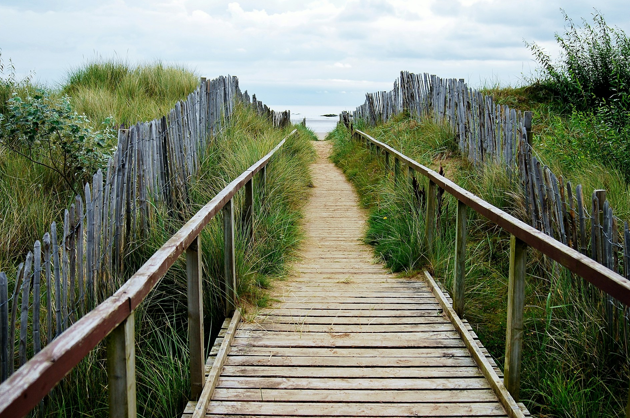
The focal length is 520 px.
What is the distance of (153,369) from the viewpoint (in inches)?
108

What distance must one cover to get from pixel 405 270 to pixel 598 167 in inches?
98.8

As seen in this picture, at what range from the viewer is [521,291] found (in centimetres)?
264

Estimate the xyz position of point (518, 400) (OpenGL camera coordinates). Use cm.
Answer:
(104, -98, -265)

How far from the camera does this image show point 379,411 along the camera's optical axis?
2613 millimetres

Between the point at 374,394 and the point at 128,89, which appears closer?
the point at 374,394

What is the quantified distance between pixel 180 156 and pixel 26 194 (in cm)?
149

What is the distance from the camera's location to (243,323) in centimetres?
366

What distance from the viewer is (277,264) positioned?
4.91 meters

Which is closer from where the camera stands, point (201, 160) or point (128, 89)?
point (201, 160)

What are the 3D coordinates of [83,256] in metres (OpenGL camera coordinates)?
(-1.32, -0.27, -2.94)

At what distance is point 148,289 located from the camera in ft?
6.18

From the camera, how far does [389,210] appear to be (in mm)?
6012

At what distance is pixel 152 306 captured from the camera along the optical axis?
145 inches

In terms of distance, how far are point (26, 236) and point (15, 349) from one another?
1819 millimetres

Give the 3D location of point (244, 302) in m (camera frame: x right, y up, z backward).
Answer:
(-0.54, -0.71, -3.92)

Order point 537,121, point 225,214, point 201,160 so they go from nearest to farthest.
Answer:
point 225,214, point 201,160, point 537,121

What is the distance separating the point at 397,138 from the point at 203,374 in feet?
25.8

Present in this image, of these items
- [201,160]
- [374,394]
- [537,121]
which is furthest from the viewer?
[537,121]

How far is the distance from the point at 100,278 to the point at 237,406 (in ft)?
3.98

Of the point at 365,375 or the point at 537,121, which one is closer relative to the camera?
the point at 365,375

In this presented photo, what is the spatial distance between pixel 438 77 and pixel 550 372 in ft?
25.2

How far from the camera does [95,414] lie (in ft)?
8.74
